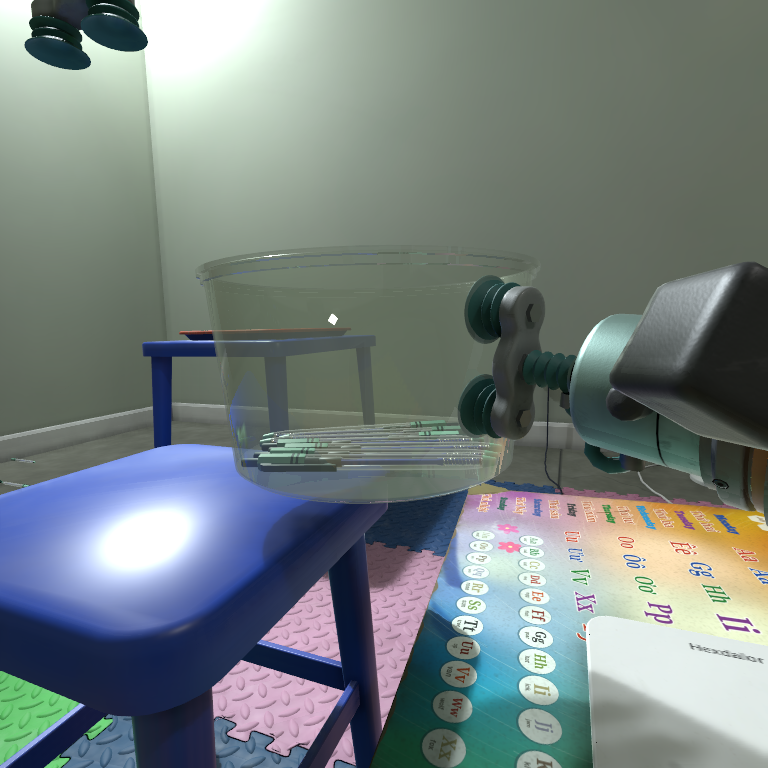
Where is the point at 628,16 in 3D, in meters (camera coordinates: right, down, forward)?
(0.827, -1.243, 1.560)

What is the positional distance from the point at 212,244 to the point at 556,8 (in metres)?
1.736

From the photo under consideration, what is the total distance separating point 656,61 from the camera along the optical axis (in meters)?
1.546

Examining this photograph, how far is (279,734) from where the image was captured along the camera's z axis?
54.4 cm

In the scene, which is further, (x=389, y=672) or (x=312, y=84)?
(x=312, y=84)

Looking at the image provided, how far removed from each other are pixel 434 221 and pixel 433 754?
1.855m

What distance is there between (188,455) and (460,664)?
1.021 ft

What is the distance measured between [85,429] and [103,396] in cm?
17.4

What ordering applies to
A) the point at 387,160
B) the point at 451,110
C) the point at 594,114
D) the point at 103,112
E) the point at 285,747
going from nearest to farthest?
the point at 285,747
the point at 594,114
the point at 451,110
the point at 387,160
the point at 103,112

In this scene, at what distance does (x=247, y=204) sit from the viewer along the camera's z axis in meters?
2.205

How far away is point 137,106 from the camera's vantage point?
2.290 m

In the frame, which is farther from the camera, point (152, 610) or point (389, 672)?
point (389, 672)

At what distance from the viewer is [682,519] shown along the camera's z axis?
1.821ft

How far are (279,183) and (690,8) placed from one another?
163.2cm

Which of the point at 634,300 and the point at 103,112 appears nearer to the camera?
the point at 634,300

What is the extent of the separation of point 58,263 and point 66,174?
15.29 inches

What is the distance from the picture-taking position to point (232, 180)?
222.0 cm

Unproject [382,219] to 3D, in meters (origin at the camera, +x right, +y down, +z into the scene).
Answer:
(-0.006, -0.701, 1.966)

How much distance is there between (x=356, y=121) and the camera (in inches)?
77.01

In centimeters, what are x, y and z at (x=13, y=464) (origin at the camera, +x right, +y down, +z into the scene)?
(-140.0, 30.4, 174.3)

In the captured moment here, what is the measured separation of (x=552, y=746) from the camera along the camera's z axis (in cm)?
26.1

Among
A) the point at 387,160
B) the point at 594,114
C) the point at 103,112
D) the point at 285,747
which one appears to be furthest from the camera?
the point at 103,112

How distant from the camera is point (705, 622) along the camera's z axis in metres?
0.365
